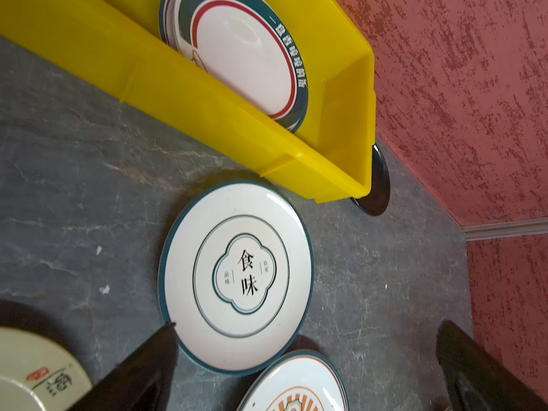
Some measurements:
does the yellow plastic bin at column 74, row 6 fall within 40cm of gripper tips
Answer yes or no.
Yes

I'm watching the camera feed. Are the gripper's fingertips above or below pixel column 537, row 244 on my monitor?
Below

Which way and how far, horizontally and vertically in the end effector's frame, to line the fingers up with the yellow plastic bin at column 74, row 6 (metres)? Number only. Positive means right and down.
[-0.132, -0.106]

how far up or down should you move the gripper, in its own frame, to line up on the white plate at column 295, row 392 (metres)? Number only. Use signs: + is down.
0.241

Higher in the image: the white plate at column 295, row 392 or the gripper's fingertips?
The gripper's fingertips

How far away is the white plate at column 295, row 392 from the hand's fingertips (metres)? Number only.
0.264

